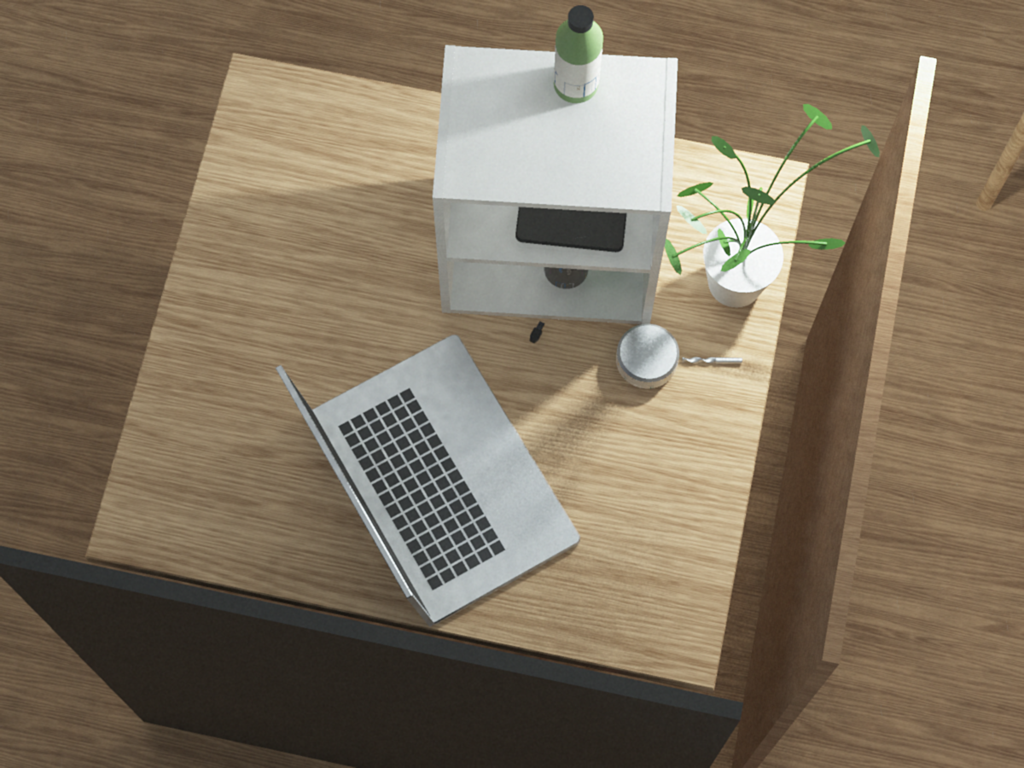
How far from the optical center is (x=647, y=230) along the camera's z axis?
8.555 feet

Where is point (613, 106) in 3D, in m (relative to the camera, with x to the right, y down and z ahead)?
(0.126, -0.342, 2.463)

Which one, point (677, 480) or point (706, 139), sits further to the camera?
point (706, 139)

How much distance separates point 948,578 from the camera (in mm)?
3358

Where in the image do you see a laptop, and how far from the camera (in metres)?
[440, 479], 2.685 metres

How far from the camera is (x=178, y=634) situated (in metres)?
2.45

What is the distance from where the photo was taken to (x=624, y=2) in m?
3.72

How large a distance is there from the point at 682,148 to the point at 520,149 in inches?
19.08

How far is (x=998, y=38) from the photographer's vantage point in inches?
145.63

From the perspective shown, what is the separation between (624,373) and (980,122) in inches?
48.92

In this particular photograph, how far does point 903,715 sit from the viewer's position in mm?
3281

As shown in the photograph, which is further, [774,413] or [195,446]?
[774,413]

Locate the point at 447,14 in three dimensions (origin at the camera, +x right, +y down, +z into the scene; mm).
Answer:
(-120, -686, 3712)

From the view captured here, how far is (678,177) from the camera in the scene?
9.348 ft

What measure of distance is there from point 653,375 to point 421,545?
0.39m

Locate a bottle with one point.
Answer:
(578, 56)

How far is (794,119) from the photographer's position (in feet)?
11.95

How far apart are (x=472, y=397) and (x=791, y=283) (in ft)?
3.27
